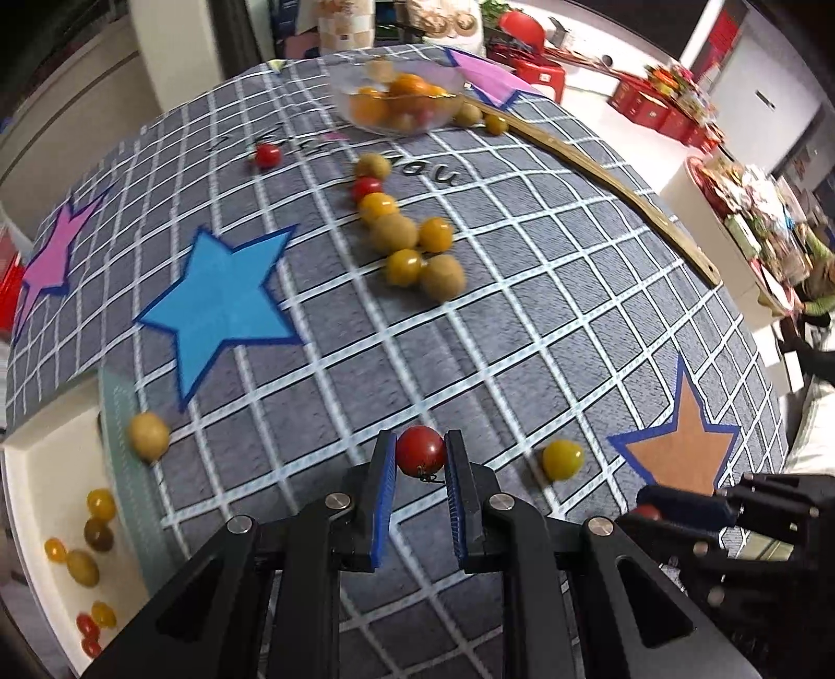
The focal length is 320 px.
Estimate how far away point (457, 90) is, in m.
0.219
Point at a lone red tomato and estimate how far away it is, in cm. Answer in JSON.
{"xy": [267, 154], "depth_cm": 20.0}
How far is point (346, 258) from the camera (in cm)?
18.5
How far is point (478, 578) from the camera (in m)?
0.131
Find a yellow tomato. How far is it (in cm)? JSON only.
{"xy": [562, 460], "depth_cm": 14.1}
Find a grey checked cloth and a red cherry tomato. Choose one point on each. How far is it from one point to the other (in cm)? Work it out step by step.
Grey checked cloth: pixel (522, 324), depth ≈ 18.0 cm
Red cherry tomato: pixel (420, 456), depth ≈ 11.2 cm
Offset across the image ≈ 8.0 cm
Depth offset = 18.0 - 11.2 = 6.8 cm
Total distance = √(offset across the image² + depth offset²) = √(8.0² + 6.8²) = 10.5 cm
